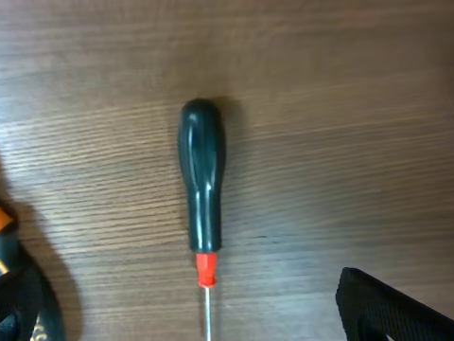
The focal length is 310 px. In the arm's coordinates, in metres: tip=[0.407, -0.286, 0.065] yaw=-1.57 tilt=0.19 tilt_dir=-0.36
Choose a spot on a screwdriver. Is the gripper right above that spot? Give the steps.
Screwdriver: pixel (202, 189)
Where the gripper would land: (181, 199)
Gap right in the picture ≈ 0.010 m
Gap up in the picture ≈ 0.011 m
Picture right, in the arm's axes = (cos(yaw), sin(yaw)) = (cos(-1.57), sin(-1.57)) = (0.001, -1.000)
Picture up, in the arm's axes = (-sin(yaw), cos(yaw)) = (1.000, 0.001)
Move = gap right × picture right + gap up × picture up = 0.010 × (0.001, -1.000) + 0.011 × (1.000, 0.001) = (0.011, -0.010) m
Target = tip + move = (0.407, -0.286) + (0.011, -0.010) = (0.418, -0.296) m
Length of the move = √(0.011² + (-0.010)²) = 0.015 m
Lined up (within 0.02 m)? 0.015 < 0.02, so yes
